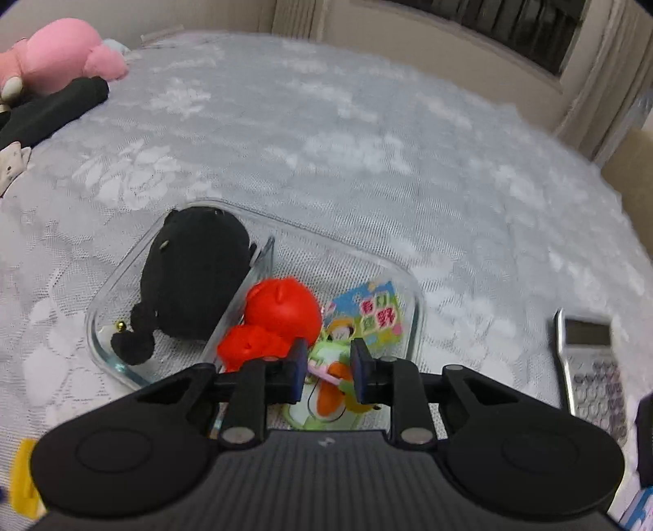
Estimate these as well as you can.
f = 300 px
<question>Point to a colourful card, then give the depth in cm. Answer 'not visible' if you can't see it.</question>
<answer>x=374, y=312, 17 centimeters</answer>
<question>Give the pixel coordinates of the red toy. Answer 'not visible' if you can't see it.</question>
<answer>x=282, y=314</answer>
